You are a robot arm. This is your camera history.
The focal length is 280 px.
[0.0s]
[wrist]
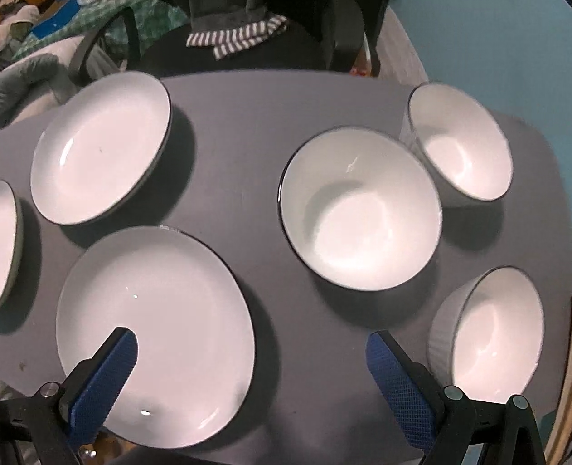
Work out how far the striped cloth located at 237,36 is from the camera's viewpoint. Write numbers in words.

fifty-five centimetres

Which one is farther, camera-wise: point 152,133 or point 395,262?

point 152,133

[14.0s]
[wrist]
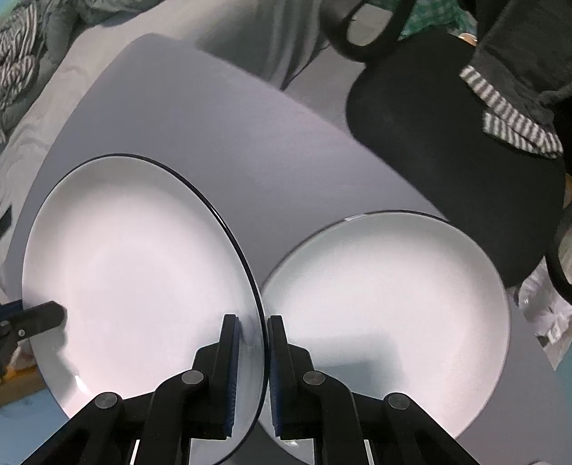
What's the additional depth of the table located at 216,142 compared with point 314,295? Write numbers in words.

four centimetres

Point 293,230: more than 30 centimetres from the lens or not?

no

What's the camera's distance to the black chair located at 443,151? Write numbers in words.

thirty-nine centimetres

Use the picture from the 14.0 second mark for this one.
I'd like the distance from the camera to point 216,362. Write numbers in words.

eight centimetres

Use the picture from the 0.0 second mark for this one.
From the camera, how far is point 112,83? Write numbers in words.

twenty-three centimetres

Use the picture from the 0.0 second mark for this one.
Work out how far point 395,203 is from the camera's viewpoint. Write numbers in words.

twenty-one centimetres

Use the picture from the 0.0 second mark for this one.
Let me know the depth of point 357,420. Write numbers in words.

eighteen centimetres

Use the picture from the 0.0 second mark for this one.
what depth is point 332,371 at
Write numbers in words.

nineteen centimetres

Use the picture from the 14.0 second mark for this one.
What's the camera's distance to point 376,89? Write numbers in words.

forty-one centimetres

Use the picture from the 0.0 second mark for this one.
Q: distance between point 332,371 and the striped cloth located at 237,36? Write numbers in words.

sixty-nine centimetres

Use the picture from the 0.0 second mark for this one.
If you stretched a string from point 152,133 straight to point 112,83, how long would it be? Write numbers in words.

nine centimetres

